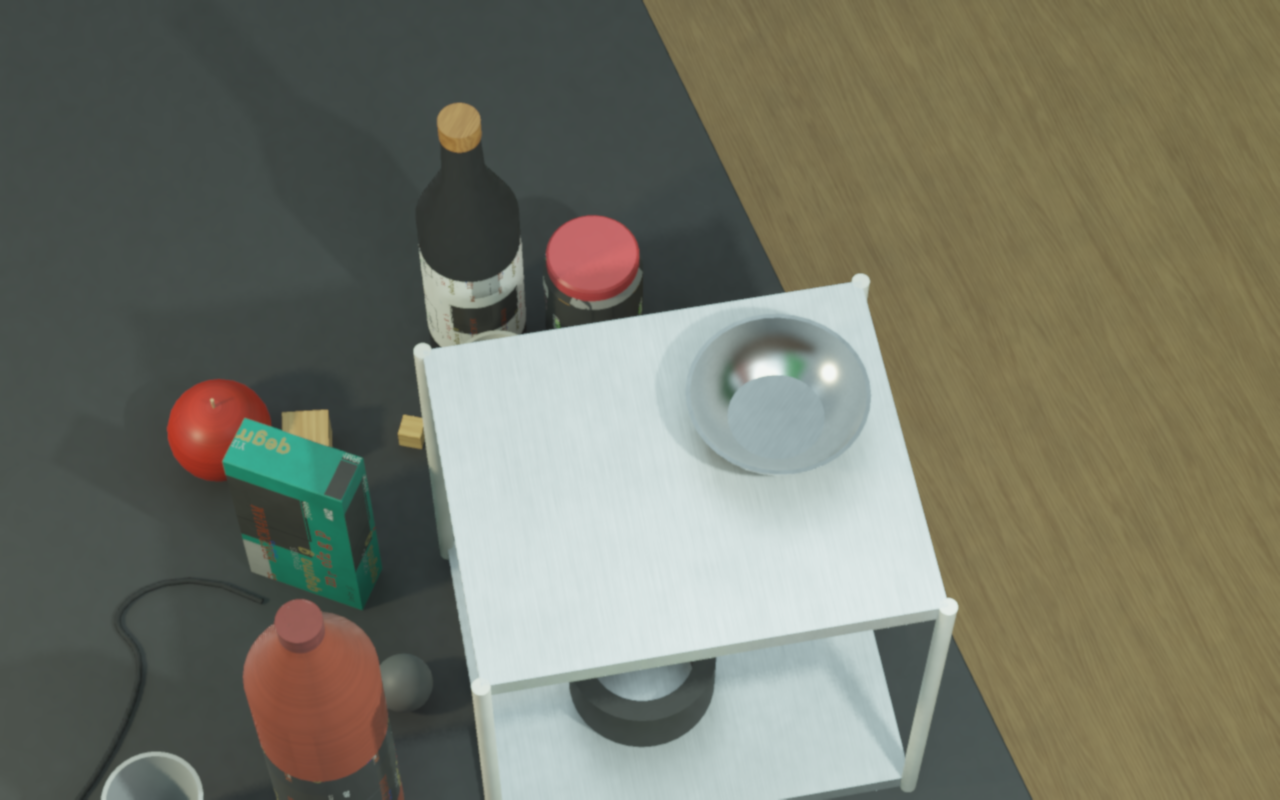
The jar located at [591, 274] is how far from the camera? [metres] 2.11
The ball located at [405, 682] is how far from the camera? [metres] 2.01
The bottle located at [321, 708] is how far from the camera? [metres] 1.77
The surface at [679, 368] is how far from the camera? [metres] 1.84
The bowl located at [778, 394] is how far from the camera? [metres] 1.83
The surface at [667, 233] is how far from the camera? [metres] 2.25
the depth at the surface at [552, 271]? [metres] 2.11
